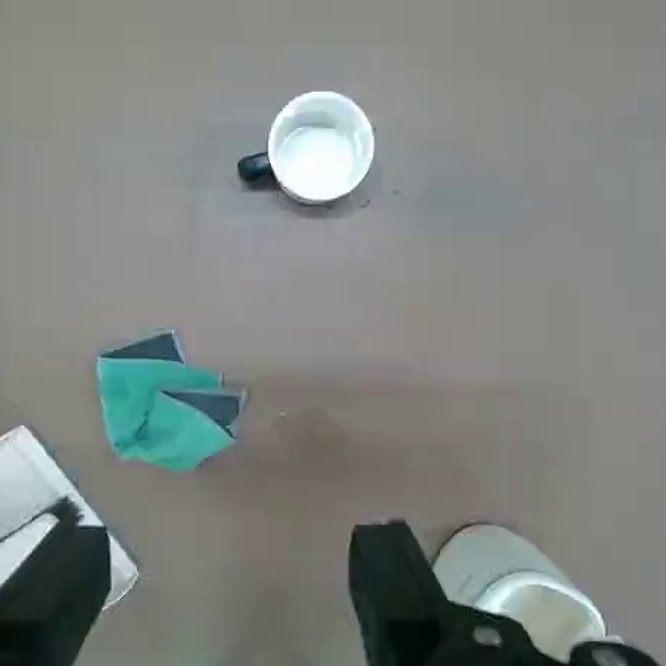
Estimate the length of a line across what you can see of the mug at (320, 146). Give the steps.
Physical size ≈ 9.8 cm
Edges: (284, 190), (356, 103)
Apparent size = √((356 − 284)² + (190 − 103)²) = 113 px
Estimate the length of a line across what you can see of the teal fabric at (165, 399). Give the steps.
Physical size ≈ 11.7 cm
Edges: (162, 466), (167, 361)
Apparent size = √((167 − 162)² + (466 − 361)²) = 105 px
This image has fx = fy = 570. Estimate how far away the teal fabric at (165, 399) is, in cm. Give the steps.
Distance from the camera = focal length × physical size / apparent size = 570 × 11.7 / 105 = 63.5 cm
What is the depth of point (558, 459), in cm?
64.7
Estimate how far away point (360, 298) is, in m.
0.615
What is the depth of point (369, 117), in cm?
58.2
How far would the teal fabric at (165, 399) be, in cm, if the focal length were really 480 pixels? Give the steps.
Distance from the camera = focal length × physical size / apparent size = 480 × 11.7 / 105 = 53.5 cm
